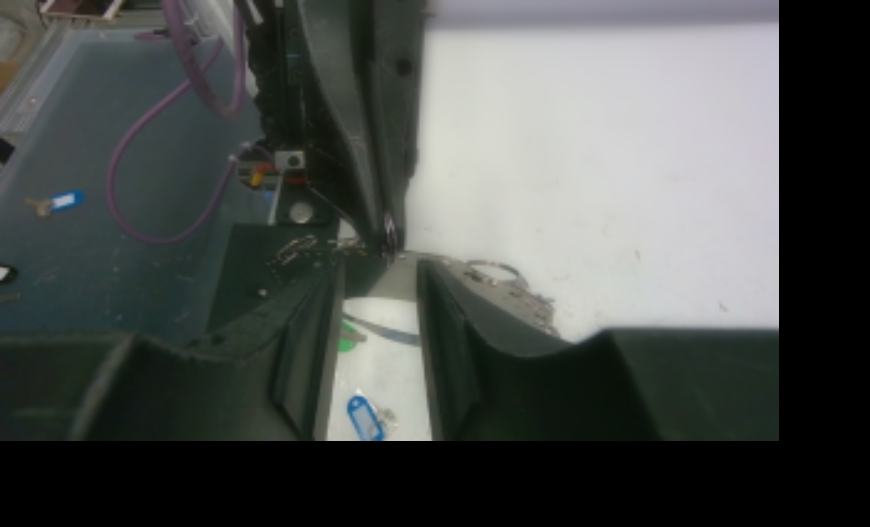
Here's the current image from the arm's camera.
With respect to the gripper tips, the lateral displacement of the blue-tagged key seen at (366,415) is 1.7 cm to the left.
